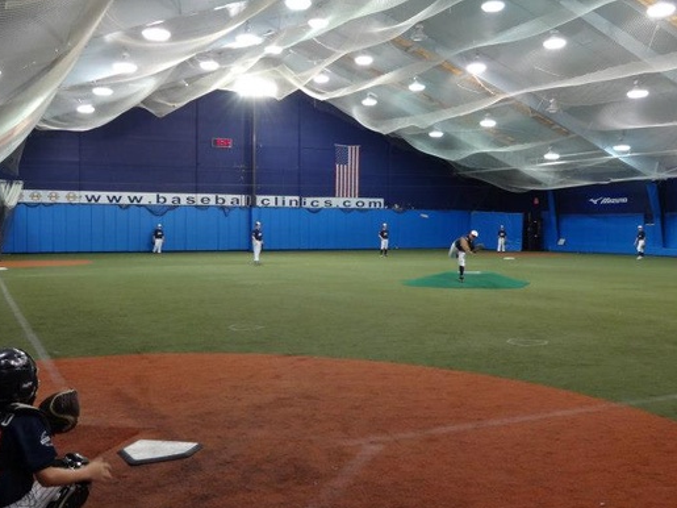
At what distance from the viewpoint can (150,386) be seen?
695cm

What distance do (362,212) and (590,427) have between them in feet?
119

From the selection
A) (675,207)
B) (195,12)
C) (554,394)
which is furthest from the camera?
(675,207)

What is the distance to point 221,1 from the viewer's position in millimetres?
14084

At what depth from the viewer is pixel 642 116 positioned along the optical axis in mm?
26319

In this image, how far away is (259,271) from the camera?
22.4m

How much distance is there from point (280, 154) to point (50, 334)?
3047cm

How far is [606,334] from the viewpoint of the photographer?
10.3m

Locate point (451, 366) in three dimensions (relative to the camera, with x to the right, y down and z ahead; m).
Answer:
(1.40, 1.39, 8.01)

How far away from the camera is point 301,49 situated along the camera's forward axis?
22.1 m

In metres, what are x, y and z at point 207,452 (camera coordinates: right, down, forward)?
(-1.03, 1.54, 4.99)

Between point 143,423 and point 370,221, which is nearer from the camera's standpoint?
point 143,423

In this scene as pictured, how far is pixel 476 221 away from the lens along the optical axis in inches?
1728

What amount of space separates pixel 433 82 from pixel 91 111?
13.6 m

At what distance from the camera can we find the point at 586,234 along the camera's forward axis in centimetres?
4171

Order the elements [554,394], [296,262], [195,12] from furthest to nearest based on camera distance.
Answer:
[296,262], [195,12], [554,394]

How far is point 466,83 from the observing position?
25605mm

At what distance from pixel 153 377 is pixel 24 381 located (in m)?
4.39

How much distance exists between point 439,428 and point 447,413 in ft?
1.37

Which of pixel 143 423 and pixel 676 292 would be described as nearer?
pixel 143 423

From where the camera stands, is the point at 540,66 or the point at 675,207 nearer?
the point at 540,66

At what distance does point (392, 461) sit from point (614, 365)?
14.8ft

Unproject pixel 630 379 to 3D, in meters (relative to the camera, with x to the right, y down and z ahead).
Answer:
(3.32, 1.42, 7.40)
